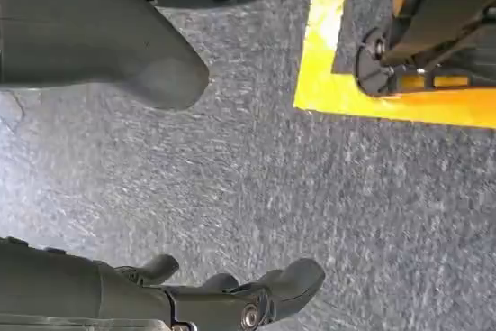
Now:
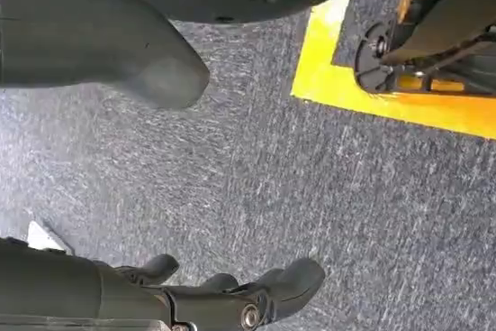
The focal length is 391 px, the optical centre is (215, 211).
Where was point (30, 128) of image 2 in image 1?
[40, 165]
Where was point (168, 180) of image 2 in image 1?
[178, 204]
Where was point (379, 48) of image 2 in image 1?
[377, 50]
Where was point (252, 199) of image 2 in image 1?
[263, 214]
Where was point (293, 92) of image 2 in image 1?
[295, 104]
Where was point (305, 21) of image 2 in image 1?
[301, 35]
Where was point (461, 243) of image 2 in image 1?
[484, 239]
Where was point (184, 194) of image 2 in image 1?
[196, 215]
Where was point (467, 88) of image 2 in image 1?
[472, 81]
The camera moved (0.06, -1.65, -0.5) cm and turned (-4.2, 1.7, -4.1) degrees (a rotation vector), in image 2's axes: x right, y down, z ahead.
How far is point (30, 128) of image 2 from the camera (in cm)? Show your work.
Same point in image 1: (40, 165)
Lens distortion: small
Corrected for the turn = (40, 165) rotated by (4.2, -1.7, 4.1) degrees = (28, 122)
Disparity in y = 122 - 128 = -6 px, too small to triangulate
Depth ~ 108.9 cm
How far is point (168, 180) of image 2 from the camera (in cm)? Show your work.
Same point in image 1: (178, 204)
Lens distortion: small
Corrected for the turn = (178, 204) rotated by (4.2, -1.7, 4.1) degrees = (168, 172)
Disparity in y = 172 - 180 = -8 px, too small to triangulate
Depth ~ 72.7 cm
